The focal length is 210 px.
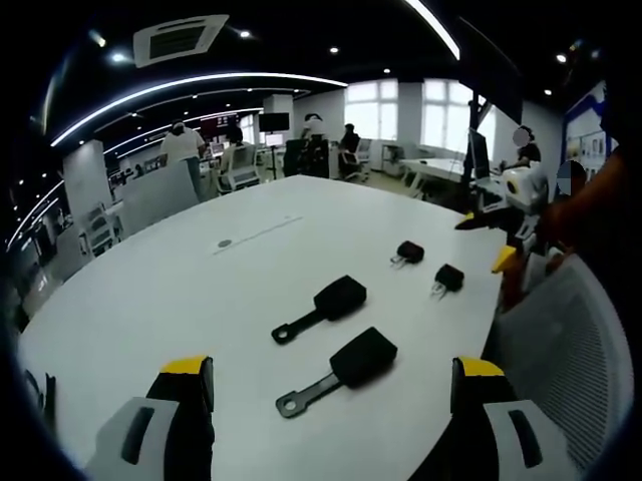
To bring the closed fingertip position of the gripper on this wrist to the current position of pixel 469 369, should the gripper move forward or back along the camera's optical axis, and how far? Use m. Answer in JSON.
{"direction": "back", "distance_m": 0.039}

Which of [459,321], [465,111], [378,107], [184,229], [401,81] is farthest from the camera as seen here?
[378,107]

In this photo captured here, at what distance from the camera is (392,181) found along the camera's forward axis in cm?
386.8

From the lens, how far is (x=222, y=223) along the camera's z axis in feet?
2.103

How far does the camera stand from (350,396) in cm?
20.7

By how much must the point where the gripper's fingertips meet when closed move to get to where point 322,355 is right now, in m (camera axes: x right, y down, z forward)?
(-0.016, 0.071, 0.141)

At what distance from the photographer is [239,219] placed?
0.654m

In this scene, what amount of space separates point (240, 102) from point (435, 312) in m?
7.268

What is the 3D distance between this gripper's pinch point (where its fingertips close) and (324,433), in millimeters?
140

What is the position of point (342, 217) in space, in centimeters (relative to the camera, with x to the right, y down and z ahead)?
(3.3, -11.6, 63.0)

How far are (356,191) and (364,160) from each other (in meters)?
3.770

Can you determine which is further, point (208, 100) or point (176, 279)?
point (208, 100)

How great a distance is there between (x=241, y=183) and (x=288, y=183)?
5.693 feet

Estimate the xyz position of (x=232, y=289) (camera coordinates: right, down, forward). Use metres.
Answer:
(-0.189, 0.062, 0.369)

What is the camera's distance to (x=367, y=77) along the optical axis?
3.662 metres

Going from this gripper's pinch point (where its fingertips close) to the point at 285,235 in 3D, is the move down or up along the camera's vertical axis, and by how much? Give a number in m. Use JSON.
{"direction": "up", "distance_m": 0.112}

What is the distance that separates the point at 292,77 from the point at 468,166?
5.152 meters

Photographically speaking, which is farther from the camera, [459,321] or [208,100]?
[208,100]

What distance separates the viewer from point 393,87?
344.4 cm

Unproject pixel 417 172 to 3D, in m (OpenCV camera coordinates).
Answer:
(0.919, -0.893, 2.013)

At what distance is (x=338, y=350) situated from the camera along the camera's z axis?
26.3 centimetres

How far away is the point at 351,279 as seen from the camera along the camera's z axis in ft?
1.113

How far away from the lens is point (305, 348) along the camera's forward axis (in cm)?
26.6

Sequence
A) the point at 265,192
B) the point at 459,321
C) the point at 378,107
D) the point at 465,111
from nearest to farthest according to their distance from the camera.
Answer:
the point at 459,321
the point at 265,192
the point at 465,111
the point at 378,107

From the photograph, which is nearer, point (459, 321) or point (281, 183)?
point (459, 321)

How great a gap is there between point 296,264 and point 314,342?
0.195 meters

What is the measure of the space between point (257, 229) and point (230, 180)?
7.177 feet
